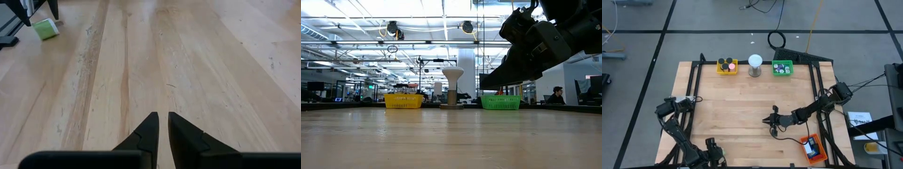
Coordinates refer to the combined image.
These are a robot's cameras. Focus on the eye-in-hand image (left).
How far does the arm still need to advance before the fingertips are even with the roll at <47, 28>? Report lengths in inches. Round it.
Approx. 9 inches
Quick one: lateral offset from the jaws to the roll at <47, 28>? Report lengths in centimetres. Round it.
Left by 20 centimetres
